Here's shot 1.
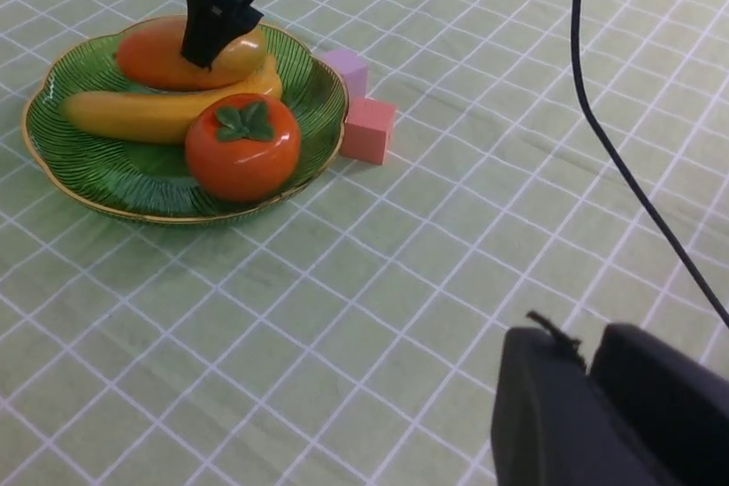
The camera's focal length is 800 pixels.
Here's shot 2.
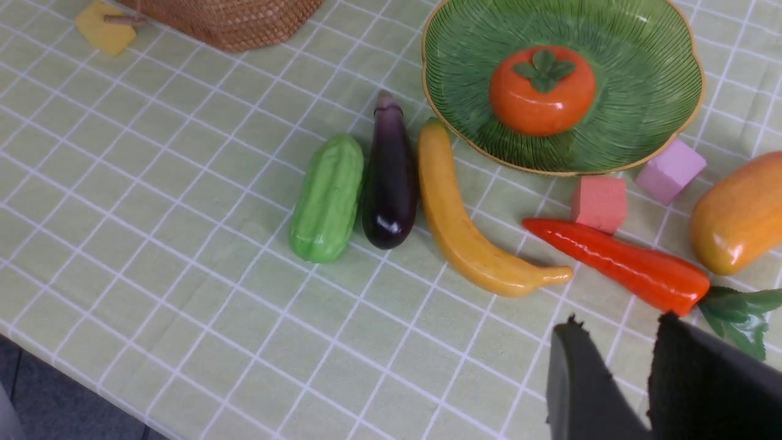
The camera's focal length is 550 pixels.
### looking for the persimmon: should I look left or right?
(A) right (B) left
(A) right

